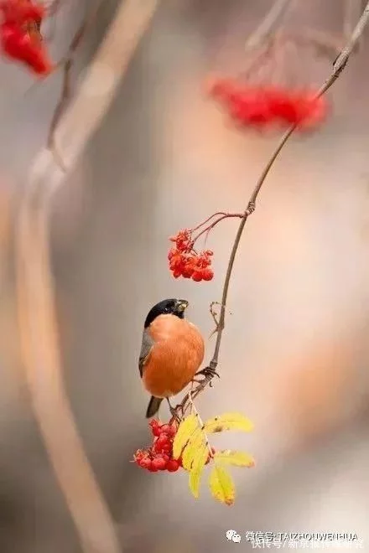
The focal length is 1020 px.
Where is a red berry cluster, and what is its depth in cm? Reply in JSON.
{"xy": [269, 105], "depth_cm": 91.1}
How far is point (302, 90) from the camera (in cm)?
91.4
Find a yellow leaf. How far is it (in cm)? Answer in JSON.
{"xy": [198, 470], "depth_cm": 92.3}
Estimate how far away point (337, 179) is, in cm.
92.2
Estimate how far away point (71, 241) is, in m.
0.93
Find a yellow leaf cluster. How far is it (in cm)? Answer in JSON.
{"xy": [200, 453], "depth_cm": 92.1}
